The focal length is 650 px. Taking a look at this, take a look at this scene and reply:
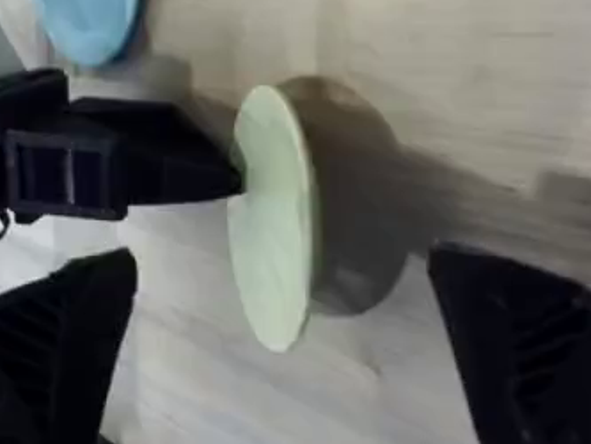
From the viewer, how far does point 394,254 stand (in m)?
0.276

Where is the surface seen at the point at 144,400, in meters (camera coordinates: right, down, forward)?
(-0.107, 0.126, 0.458)

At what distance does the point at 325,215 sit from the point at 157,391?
21.7cm

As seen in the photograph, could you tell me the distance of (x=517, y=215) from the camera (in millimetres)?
235

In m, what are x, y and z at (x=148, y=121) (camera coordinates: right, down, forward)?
(-0.076, -0.052, 0.330)

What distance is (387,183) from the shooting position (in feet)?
0.883

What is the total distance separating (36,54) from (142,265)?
16.6cm

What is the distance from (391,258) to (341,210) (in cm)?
3.1

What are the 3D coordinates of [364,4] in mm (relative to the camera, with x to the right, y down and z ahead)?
(27, -86, 255)

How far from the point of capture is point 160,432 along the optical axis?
45.4 centimetres

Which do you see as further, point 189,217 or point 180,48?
point 189,217

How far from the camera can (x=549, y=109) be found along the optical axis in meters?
0.218

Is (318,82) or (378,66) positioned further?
(318,82)

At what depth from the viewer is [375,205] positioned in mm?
276

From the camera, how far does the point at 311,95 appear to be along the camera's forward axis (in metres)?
0.285

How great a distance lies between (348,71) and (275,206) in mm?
64

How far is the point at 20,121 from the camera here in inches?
11.39

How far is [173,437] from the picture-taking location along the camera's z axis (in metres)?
0.444

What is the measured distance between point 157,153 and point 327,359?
0.423 ft

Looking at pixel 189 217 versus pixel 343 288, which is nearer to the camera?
pixel 343 288

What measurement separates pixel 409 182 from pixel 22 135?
0.540 ft

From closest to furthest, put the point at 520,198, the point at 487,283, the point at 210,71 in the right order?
1. the point at 487,283
2. the point at 520,198
3. the point at 210,71

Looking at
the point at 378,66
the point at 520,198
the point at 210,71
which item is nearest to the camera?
the point at 520,198
